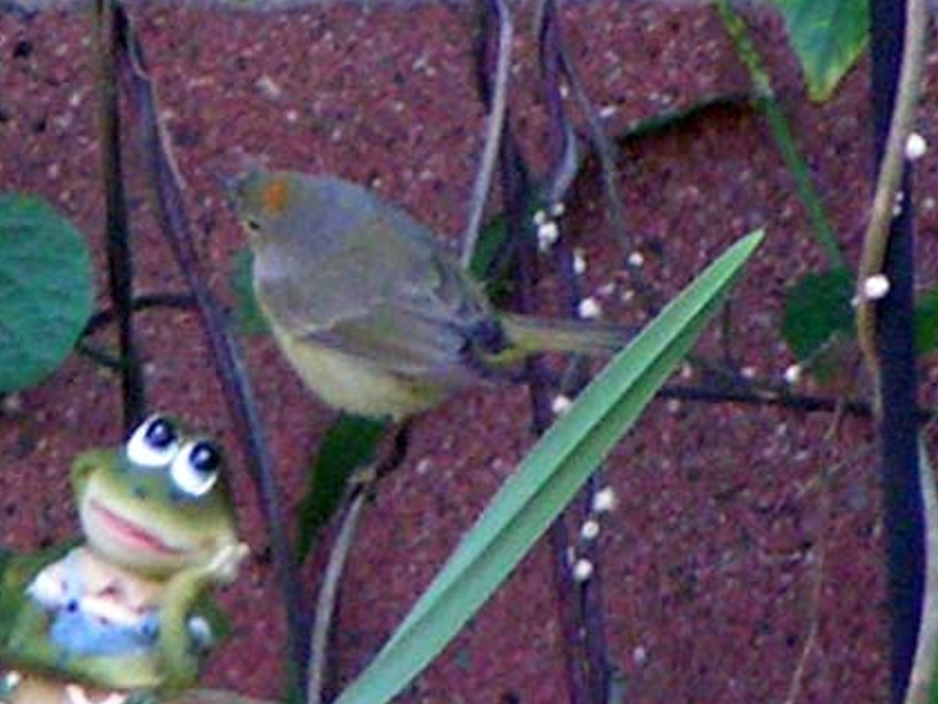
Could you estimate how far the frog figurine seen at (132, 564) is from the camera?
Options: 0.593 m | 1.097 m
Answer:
1.097 m
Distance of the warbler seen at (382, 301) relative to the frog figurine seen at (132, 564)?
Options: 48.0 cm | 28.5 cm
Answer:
28.5 cm
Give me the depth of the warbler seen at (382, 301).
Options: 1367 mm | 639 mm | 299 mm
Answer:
1367 mm
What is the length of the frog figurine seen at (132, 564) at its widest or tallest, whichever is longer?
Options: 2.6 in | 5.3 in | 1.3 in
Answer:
2.6 in
